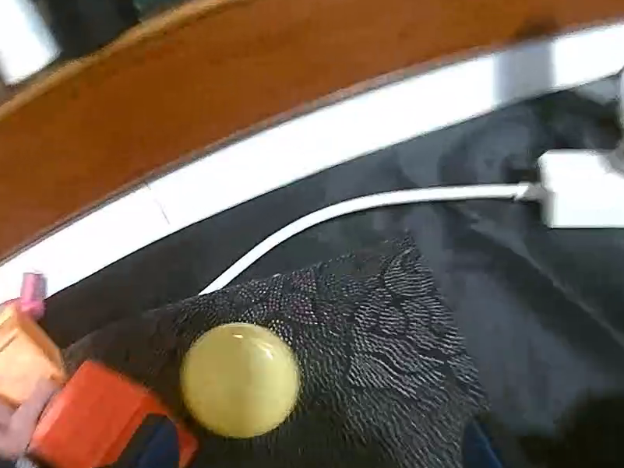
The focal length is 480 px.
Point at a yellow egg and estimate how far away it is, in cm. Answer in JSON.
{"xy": [240, 373], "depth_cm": 20.2}
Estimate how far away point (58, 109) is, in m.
0.289
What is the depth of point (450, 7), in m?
0.323
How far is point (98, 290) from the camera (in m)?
0.360
